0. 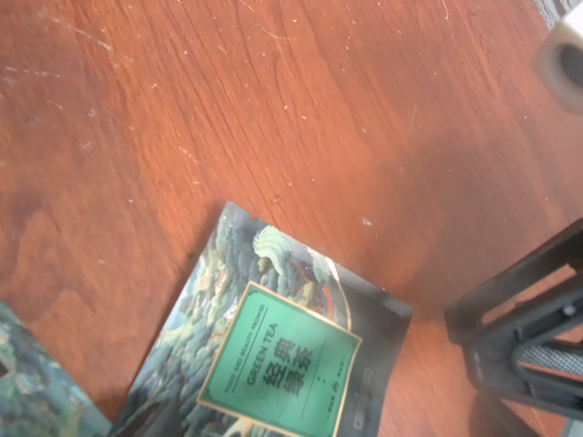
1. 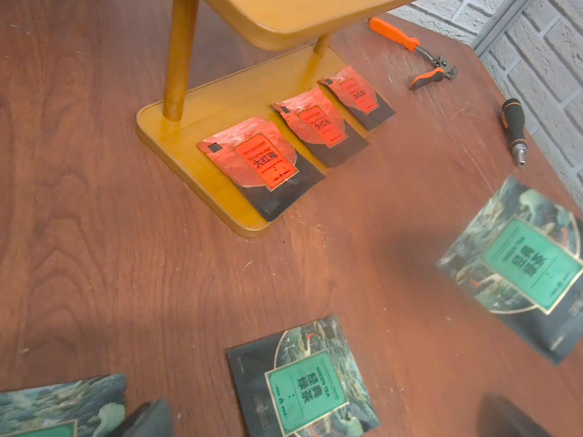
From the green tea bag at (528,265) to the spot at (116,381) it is 0.250 metres.
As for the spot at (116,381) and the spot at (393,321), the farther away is the spot at (393,321).
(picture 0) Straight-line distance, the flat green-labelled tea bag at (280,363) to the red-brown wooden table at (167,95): 0.106 metres.
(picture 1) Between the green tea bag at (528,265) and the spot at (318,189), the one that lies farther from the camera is the spot at (318,189).
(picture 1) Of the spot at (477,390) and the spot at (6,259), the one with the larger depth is the spot at (477,390).
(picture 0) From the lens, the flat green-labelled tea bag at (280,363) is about 0.123 metres away.
